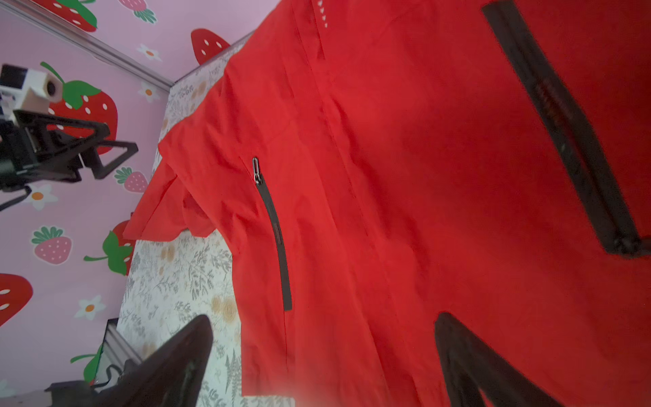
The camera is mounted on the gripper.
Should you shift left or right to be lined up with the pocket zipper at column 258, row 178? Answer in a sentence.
The pocket zipper at column 258, row 178 is positioned to the gripper's left.
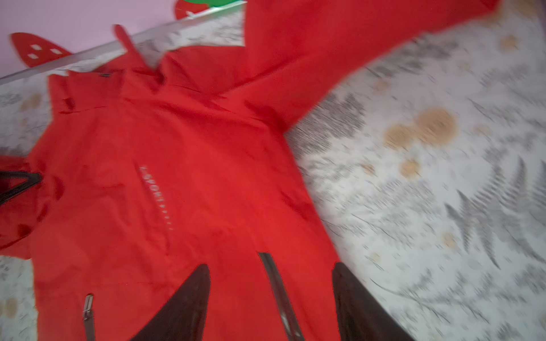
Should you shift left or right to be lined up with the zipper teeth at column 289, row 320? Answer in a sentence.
The zipper teeth at column 289, row 320 is positioned to the gripper's right.
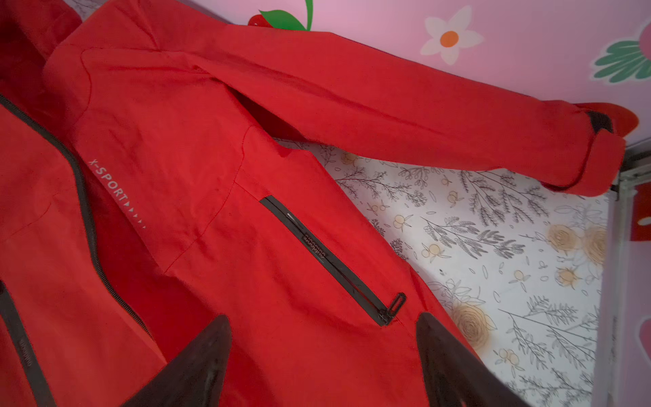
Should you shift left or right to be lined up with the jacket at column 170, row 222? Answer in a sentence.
The jacket at column 170, row 222 is positioned to the gripper's left.
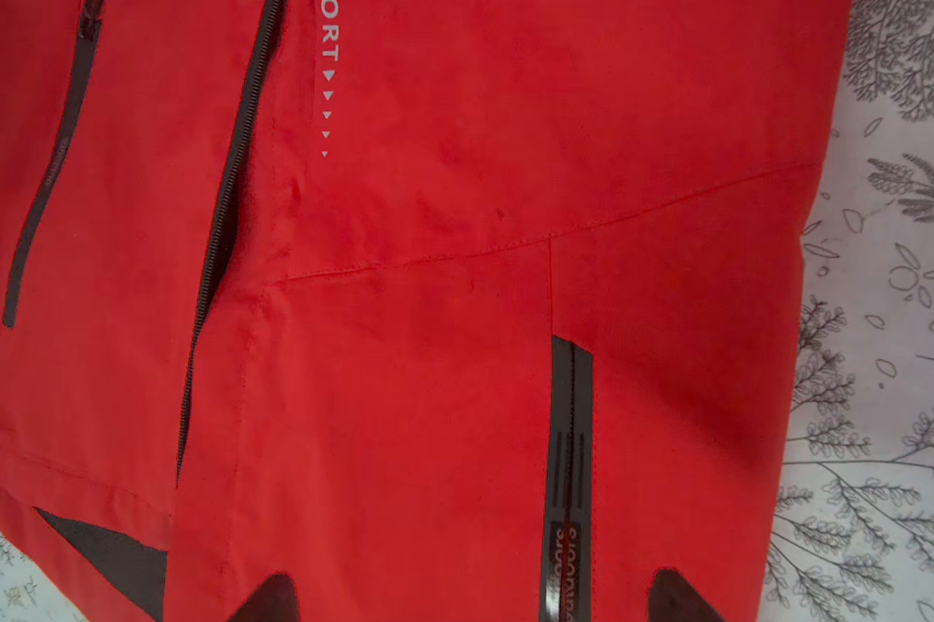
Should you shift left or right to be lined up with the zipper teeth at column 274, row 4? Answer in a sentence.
The zipper teeth at column 274, row 4 is positioned to the gripper's left.
